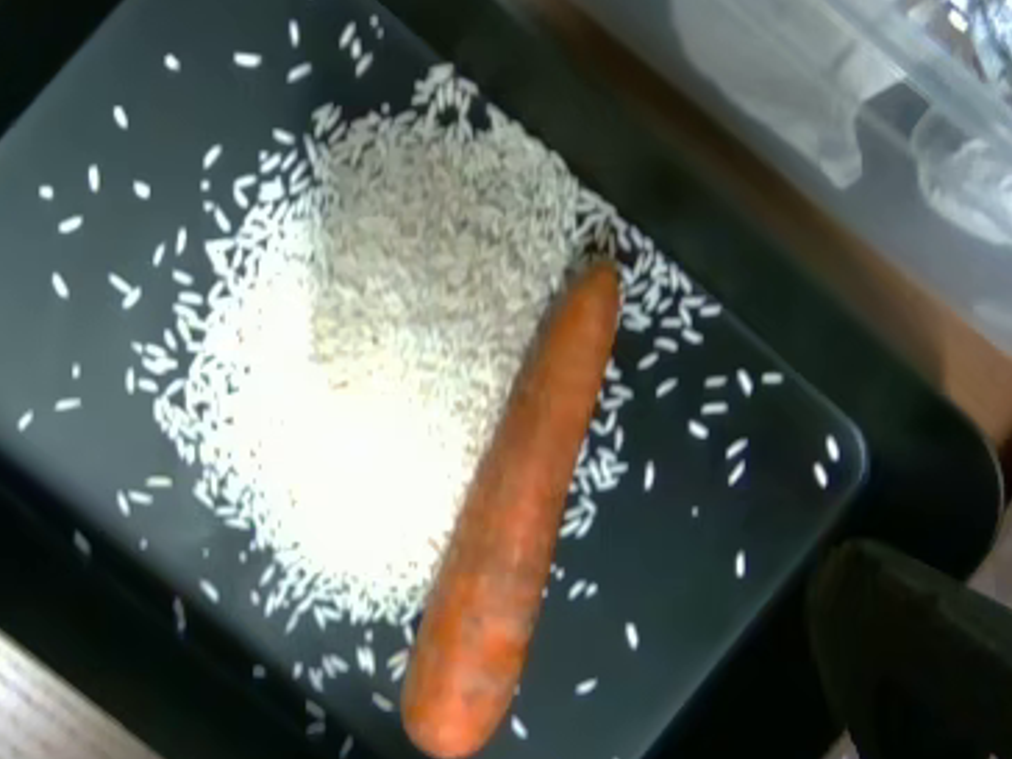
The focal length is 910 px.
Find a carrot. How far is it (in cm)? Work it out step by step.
Pixel: (468, 657)
Edge pixels: (467, 493), (560, 522)
Size in the image = √((560 − 467)² + (522 − 493)²) = 97 px
Physical size ≈ 2.5 cm
Distance from the camera = focal length × physical size ÷ size in the image = 910 × 2.5 ÷ 97 = 23.5 cm
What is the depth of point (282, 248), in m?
0.24
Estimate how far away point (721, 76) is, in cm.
23.3
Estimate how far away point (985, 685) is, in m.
0.07
